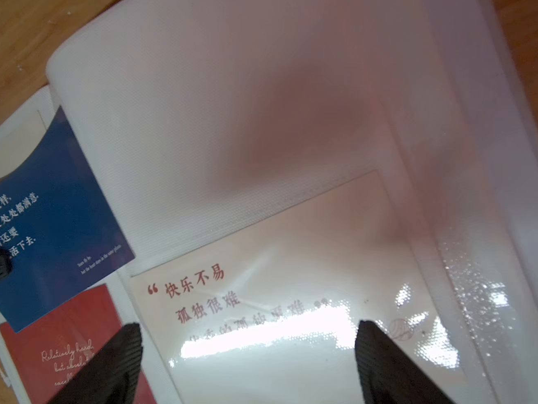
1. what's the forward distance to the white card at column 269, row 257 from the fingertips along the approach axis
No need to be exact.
The forward offset of the white card at column 269, row 257 from the gripper's fingertips along the approach axis is 0.05 m.
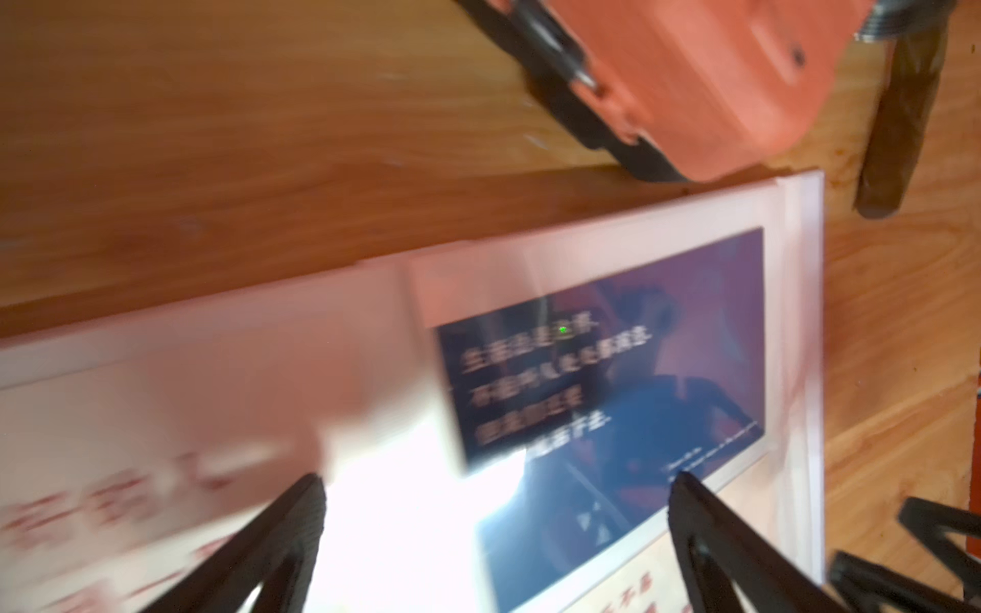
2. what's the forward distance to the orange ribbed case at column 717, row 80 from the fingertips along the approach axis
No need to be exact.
The forward offset of the orange ribbed case at column 717, row 80 from the gripper's fingertips along the approach axis is 0.03 m.
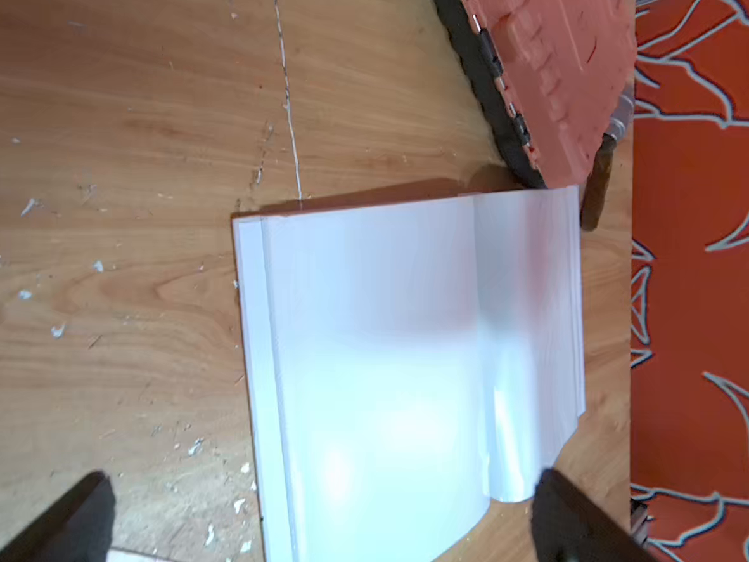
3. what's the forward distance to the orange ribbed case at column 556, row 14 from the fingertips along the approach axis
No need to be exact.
The forward offset of the orange ribbed case at column 556, row 14 from the gripper's fingertips along the approach axis is 0.28 m.
